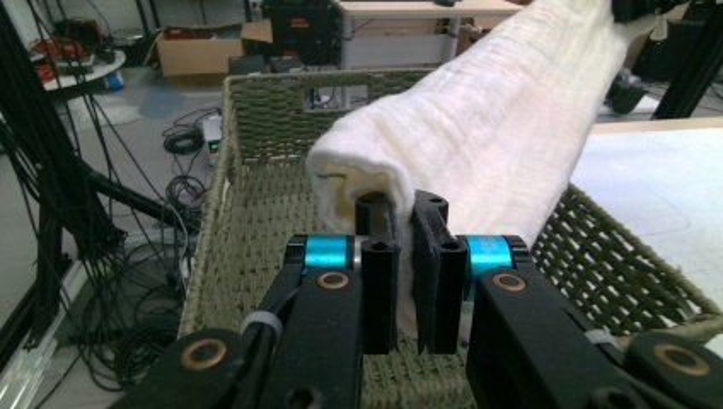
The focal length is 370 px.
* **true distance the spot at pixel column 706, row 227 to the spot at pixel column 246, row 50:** 246 centimeters
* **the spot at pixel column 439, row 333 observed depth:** 8 centimeters
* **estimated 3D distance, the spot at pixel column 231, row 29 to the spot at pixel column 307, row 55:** 55 centimeters
